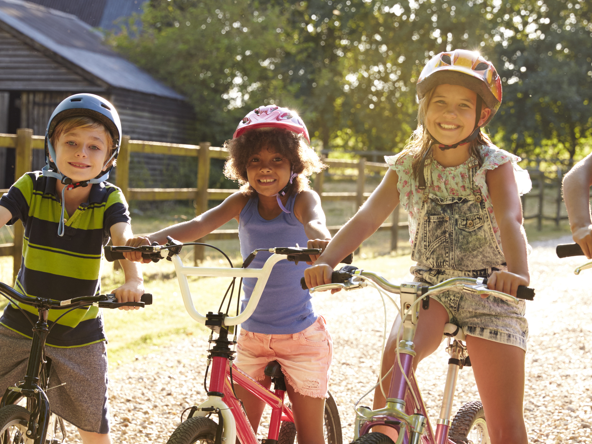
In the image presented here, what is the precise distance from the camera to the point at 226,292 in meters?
2.77

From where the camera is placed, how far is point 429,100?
3091 millimetres

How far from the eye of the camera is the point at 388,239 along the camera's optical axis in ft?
61.2

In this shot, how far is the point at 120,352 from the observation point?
22.6ft

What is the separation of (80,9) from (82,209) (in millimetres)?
33682

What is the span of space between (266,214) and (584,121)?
34054 millimetres

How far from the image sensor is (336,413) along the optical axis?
3.77 metres

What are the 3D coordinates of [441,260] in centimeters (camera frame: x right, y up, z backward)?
(54, -14, -310)

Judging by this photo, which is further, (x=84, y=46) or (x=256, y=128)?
(x=84, y=46)

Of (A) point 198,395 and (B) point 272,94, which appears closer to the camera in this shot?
(A) point 198,395

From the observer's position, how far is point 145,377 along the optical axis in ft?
20.2

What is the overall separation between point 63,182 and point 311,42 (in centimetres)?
2972

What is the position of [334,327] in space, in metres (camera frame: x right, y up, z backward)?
(0.39, -1.07, -8.51)

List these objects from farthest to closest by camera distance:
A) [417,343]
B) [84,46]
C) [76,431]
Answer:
[84,46]
[76,431]
[417,343]

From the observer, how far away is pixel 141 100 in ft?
77.9

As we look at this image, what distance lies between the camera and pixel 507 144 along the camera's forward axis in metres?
36.7

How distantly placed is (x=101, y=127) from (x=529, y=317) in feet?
23.0

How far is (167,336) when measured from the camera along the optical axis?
759cm

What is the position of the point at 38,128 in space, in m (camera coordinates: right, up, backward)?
(-7.01, 2.54, -22.83)

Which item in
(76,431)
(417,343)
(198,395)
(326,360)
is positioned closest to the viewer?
(417,343)

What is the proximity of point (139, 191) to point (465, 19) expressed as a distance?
26.8 meters

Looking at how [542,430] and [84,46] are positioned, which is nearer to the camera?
[542,430]

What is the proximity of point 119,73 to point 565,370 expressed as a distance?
1921 centimetres
